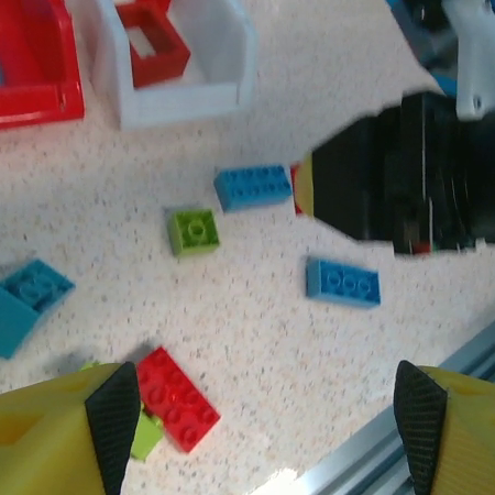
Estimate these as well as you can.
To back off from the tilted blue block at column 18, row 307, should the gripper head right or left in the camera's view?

right

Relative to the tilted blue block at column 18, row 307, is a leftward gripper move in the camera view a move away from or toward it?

toward

